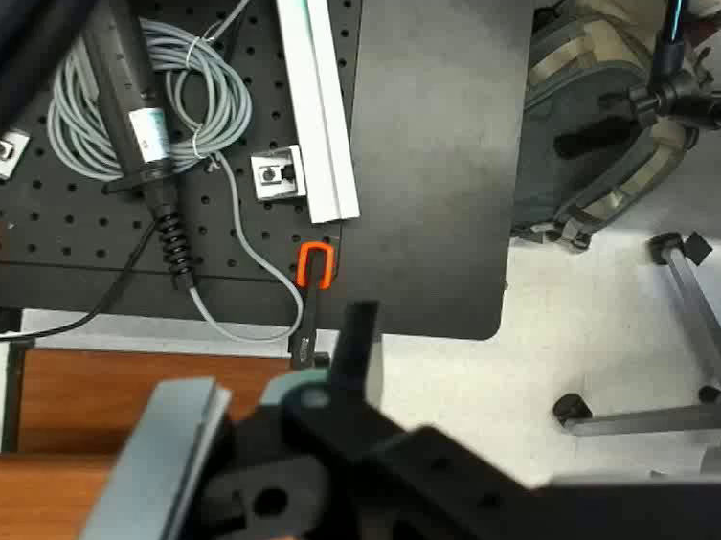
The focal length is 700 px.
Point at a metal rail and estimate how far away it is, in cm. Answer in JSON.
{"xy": [312, 73], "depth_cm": 53.8}
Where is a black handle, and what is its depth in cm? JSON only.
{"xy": [125, 76], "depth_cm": 49.0}
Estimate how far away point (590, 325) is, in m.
1.461
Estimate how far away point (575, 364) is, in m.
1.457
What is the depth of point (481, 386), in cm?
141.3
